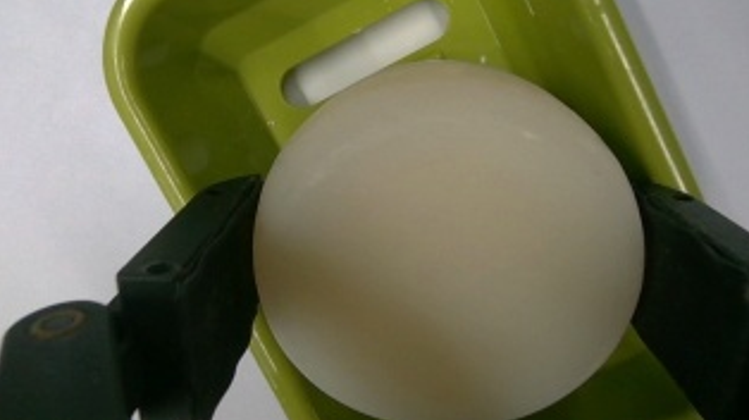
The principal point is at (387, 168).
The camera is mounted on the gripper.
Using the camera axes x right, y down, z forward, what are the x, y, z coordinates of the round soap bar in inches?
=> (0.4, 0.5, 3.0)
